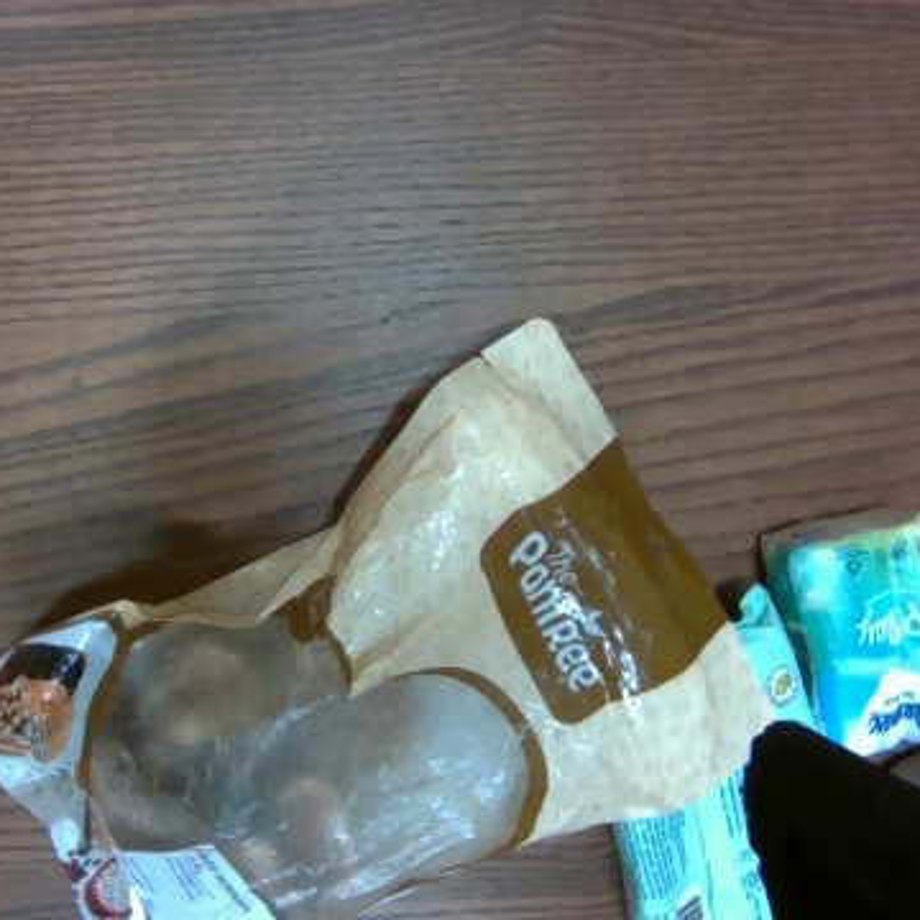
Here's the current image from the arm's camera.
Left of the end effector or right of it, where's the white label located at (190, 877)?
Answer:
left
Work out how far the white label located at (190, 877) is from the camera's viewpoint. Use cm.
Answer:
23.6
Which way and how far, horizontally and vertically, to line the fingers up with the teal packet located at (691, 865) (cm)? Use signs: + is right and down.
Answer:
(+11.1, +16.2)
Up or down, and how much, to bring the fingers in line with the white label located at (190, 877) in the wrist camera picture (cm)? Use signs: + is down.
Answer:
+13.6
